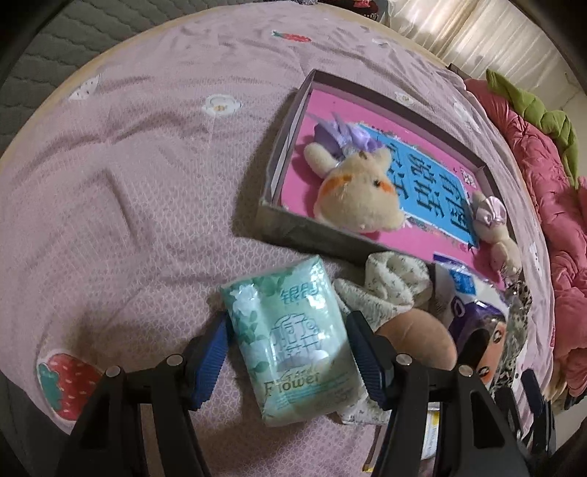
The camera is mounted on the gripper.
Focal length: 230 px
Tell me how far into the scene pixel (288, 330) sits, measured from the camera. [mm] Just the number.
96
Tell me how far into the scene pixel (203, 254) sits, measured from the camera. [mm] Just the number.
120
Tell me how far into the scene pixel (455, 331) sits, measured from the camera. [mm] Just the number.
105
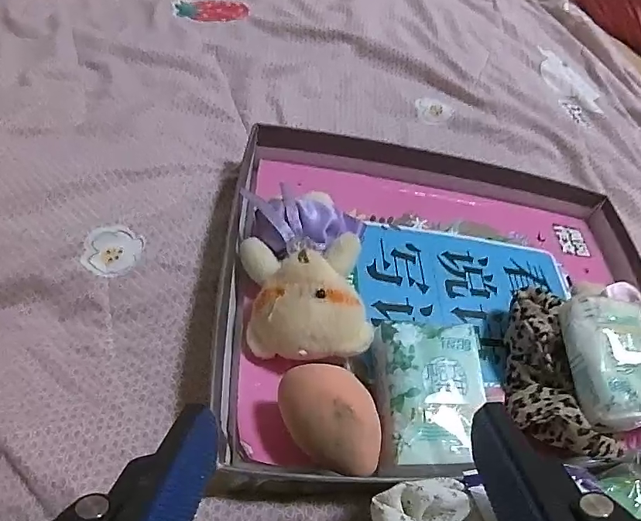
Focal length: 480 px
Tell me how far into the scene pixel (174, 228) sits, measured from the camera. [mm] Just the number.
273
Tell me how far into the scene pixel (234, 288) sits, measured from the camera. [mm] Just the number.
247
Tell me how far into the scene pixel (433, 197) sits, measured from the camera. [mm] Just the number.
343
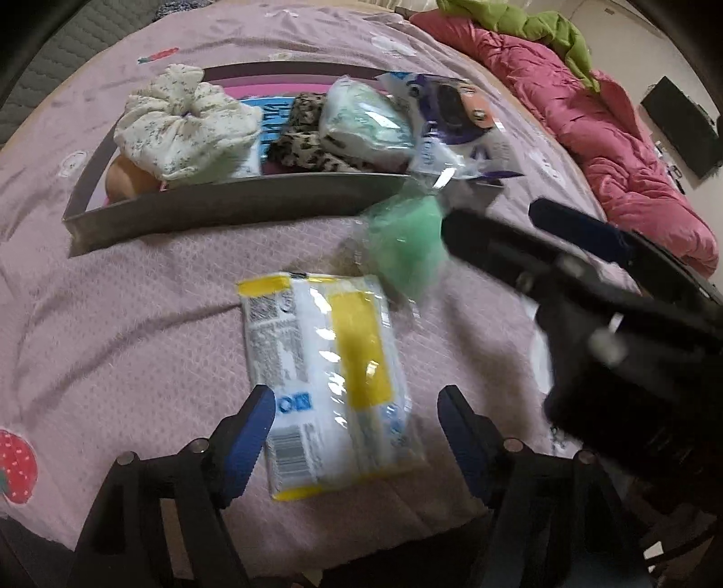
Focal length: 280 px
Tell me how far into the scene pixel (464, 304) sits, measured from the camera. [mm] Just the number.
172
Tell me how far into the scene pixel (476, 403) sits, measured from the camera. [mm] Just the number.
148
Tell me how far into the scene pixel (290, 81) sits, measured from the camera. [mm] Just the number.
222
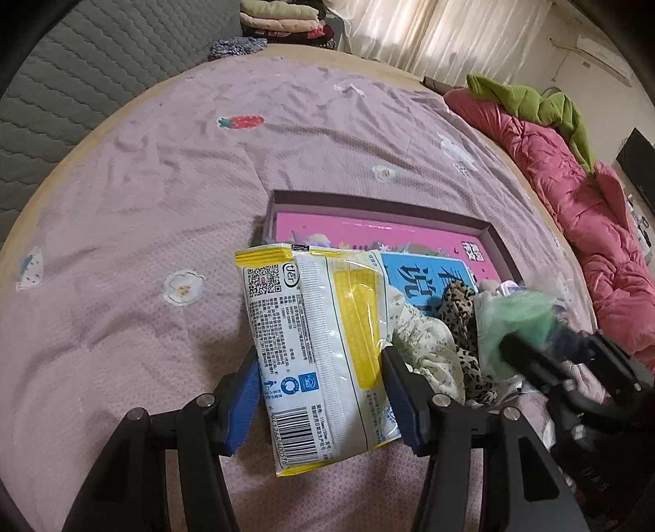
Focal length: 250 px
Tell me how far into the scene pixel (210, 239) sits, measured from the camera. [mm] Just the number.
216
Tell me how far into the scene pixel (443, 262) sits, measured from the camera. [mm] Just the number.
269
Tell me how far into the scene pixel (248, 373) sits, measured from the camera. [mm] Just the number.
93
